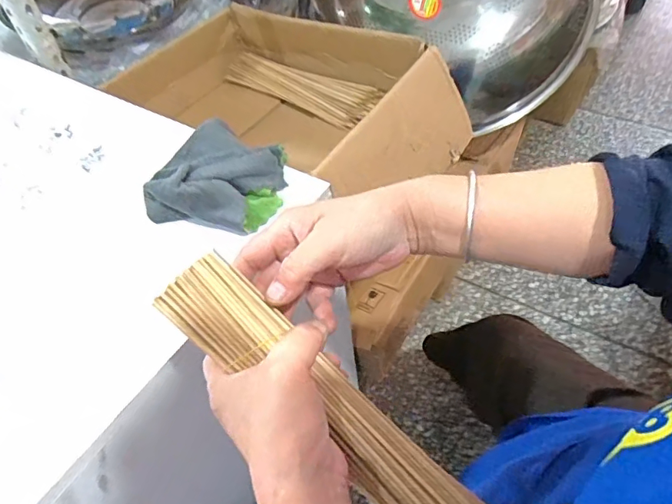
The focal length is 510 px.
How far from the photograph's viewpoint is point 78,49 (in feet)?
2.84

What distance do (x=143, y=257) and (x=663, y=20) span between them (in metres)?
2.15

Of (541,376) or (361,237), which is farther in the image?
(541,376)

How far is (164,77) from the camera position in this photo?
0.87m

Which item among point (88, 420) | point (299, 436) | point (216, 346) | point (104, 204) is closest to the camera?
point (299, 436)

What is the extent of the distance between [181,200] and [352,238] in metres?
0.23

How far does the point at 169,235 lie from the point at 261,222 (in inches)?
3.63

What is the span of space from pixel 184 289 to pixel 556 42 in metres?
0.93

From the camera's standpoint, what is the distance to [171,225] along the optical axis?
0.50 m

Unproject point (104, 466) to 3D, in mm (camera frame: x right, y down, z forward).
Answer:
(-180, 167, 394)

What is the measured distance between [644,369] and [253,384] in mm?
1084

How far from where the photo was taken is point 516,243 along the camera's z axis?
34.5cm

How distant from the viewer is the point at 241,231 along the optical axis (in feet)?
1.58

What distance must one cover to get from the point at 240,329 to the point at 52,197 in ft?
1.21

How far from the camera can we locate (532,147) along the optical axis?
1.60m

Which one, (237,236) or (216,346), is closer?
(216,346)

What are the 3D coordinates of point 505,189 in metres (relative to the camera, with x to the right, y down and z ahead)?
(0.115, -0.043, 0.345)

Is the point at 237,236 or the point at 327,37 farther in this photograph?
the point at 327,37

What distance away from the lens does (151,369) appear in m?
0.41

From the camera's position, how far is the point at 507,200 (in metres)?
0.34

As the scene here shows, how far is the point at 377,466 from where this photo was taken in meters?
0.31

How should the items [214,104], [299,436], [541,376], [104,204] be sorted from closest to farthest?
[299,436] < [104,204] < [541,376] < [214,104]

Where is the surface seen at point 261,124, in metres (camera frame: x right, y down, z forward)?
(-0.127, -0.215, 0.855)
